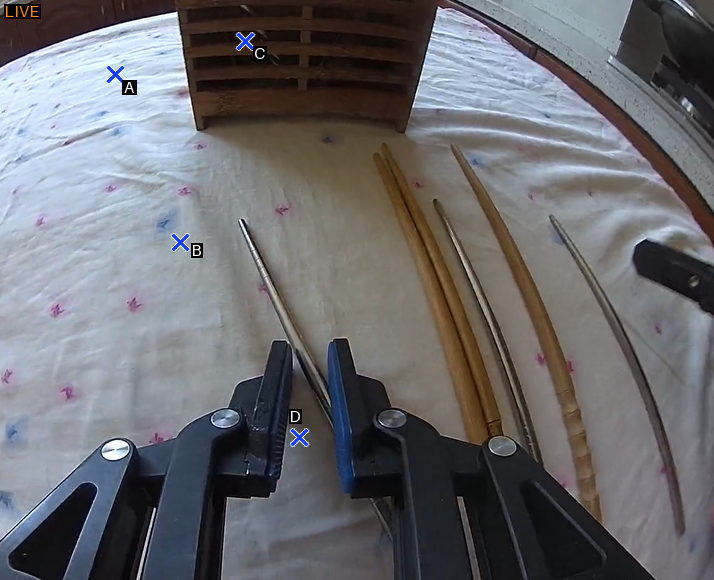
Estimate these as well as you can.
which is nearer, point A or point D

point D

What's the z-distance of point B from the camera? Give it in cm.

about 14.6 cm

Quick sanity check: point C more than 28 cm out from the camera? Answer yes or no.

no

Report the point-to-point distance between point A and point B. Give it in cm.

about 23.1 cm

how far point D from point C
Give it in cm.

about 19.4 cm

